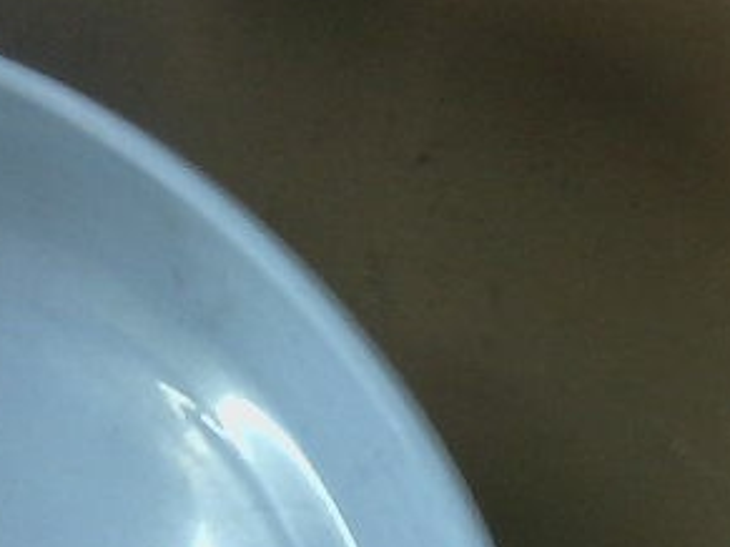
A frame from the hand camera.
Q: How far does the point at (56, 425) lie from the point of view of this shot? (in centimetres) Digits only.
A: 19.1
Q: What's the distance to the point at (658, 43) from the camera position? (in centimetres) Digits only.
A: 17.7
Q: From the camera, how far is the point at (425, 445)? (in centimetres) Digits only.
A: 16.6
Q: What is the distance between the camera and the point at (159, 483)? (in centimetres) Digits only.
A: 19.1
